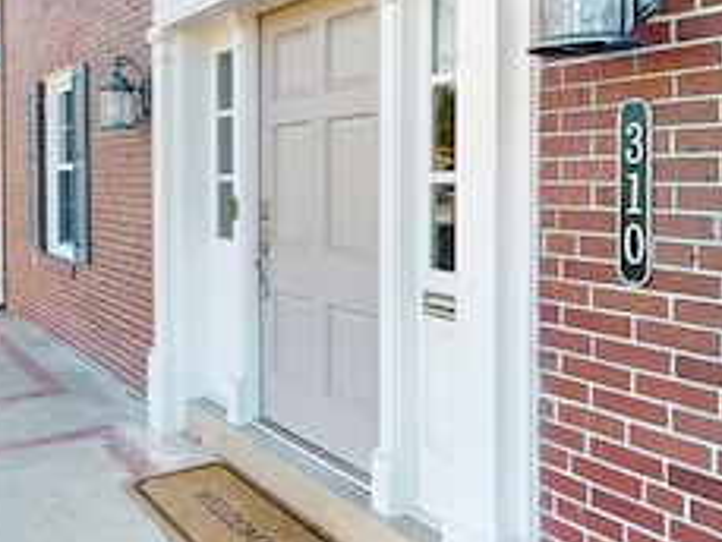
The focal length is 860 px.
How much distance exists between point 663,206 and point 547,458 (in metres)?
0.80

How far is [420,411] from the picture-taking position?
318cm

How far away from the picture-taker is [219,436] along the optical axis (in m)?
4.18

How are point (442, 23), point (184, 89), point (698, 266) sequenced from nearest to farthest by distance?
point (698, 266), point (442, 23), point (184, 89)

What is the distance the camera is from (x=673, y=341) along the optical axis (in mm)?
2201

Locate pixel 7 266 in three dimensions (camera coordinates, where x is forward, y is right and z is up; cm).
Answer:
(816, -355, 4)

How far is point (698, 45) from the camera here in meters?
2.05

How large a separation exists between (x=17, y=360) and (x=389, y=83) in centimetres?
417

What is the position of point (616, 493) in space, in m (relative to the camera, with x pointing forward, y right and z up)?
(2.37, 0.62, -0.55)

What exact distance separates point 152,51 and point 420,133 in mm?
2152

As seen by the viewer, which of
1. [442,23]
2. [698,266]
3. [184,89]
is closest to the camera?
[698,266]

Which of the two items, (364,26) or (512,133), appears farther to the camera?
(364,26)

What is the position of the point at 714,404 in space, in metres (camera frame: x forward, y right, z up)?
(2.14, 0.78, -0.29)

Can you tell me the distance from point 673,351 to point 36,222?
19.9 feet

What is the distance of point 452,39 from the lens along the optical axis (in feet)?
9.66

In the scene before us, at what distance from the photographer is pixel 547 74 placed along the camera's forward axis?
2388 millimetres

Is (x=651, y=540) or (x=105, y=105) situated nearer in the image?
(x=651, y=540)

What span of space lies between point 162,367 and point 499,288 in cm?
252

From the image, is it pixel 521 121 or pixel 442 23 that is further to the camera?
pixel 442 23

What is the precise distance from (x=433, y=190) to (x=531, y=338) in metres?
0.72

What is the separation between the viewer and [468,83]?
2.48 metres

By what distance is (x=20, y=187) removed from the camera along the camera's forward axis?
764cm

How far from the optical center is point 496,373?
2.49 metres
